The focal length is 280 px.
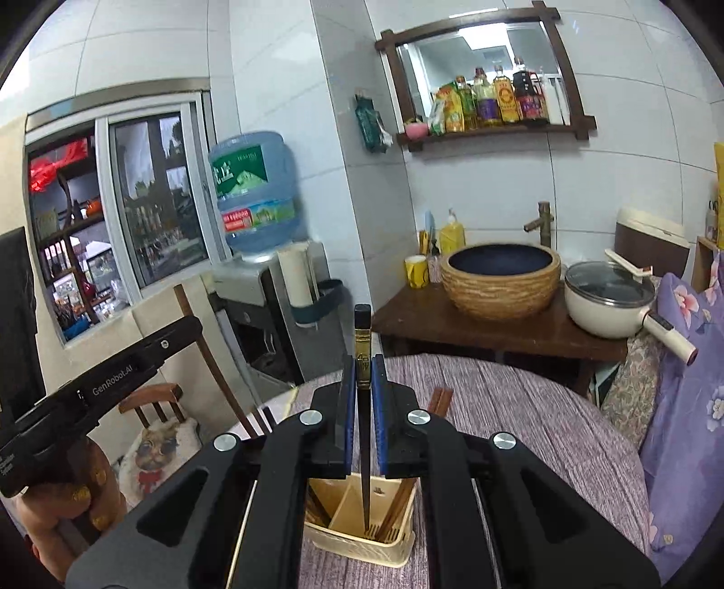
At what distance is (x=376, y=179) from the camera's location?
0.906m

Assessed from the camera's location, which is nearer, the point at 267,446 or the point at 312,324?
the point at 267,446

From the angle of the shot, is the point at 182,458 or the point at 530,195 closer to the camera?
the point at 182,458

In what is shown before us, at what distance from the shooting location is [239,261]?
89.2 cm

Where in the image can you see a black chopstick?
(363, 408)

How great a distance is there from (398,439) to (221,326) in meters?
1.070

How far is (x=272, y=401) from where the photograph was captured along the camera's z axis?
0.578 m

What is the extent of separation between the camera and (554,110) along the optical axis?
1.934 ft

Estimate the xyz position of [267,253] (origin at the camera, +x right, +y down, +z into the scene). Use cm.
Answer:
(-30.1, -12.3, 84.0)

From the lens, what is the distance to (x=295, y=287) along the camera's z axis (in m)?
0.771

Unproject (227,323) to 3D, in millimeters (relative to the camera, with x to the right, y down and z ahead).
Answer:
(-529, 121, 992)

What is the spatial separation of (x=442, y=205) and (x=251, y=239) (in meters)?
0.731

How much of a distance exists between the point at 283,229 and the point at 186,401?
0.730 metres

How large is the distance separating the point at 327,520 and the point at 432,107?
3.785 ft

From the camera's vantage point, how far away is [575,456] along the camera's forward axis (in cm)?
28.5

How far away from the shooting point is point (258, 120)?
87.2cm

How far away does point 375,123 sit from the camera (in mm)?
789

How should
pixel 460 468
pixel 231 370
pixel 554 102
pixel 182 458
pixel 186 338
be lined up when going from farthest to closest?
pixel 231 370 > pixel 554 102 > pixel 182 458 > pixel 186 338 > pixel 460 468
